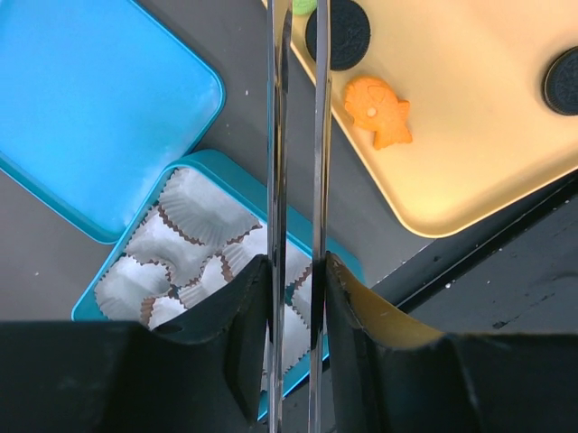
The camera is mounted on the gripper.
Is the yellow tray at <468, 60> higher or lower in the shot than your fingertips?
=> Higher.
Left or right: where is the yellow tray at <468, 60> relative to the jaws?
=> Right.
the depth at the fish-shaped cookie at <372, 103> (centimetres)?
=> 25.0 cm.
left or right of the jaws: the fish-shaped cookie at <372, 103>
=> Right.
